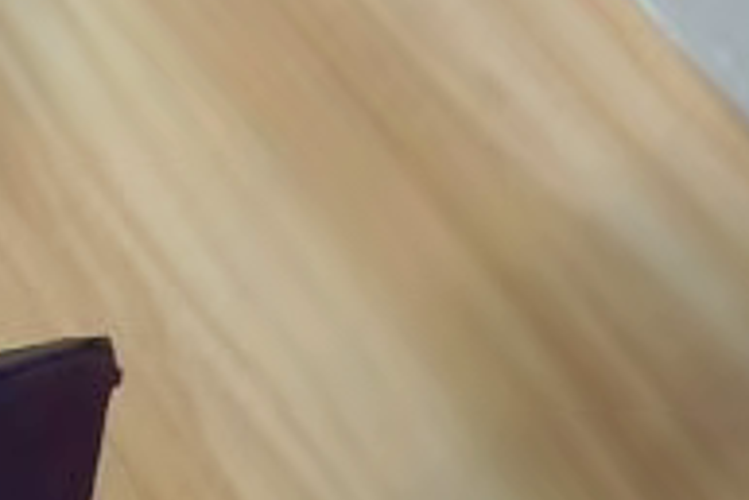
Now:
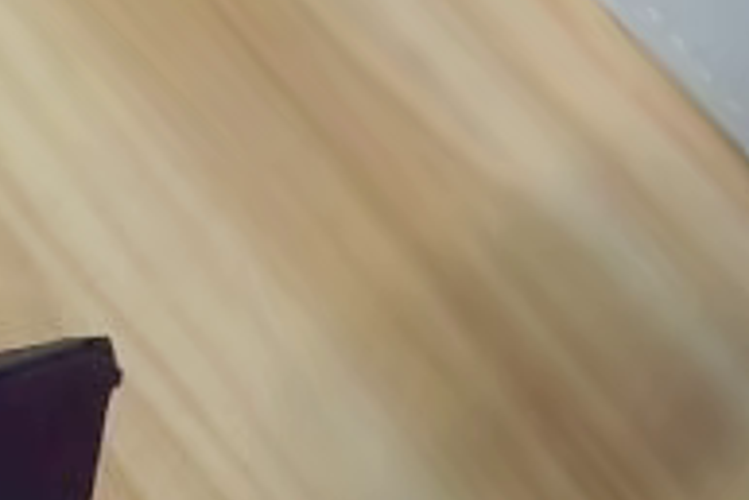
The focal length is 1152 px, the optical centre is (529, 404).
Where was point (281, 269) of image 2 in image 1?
[366, 285]
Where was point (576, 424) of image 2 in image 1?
[640, 437]
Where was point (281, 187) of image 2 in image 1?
[368, 209]
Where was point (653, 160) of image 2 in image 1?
[719, 190]
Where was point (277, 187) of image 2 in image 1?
[364, 209]
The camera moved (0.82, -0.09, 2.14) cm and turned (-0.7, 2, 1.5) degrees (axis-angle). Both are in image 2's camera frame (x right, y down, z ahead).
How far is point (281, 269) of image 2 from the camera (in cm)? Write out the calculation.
Match in image 1: (366, 285)
Lens distortion: small
Without the rotation = (366, 285) rotated by (0.7, -2, -1.5) degrees = (321, 275)
Parallax in x = 321 − 281 = 40 px
Pixels from centre = 321 − 529 = -208 px
Depth = (focal length × move right − pixels from centre × move ahead) / parallax = (1152 × 0.82 − (-208) × 2.14) / 40 = (944.64 − (-445.12)) / 40 = 1389.76 / 40 = 34.7 cm
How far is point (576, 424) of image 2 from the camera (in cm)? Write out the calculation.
Match in image 1: (640, 437)
Lens distortion: small
Without the rotation = (640, 437) rotated by (0.7, -2, -1.5) degrees = (600, 420)
Parallax in x = 600 − 576 = 24 px
Pixels from centre = 600 − 529 = 71 px
Depth = (focal length × move right − pixels from centre × move ahead) / parallax = (1152 × 0.82 − 71 × 2.14) / 24 = (944.64 − 151.94) / 24 = 792.7 / 24 = 33.0 cm
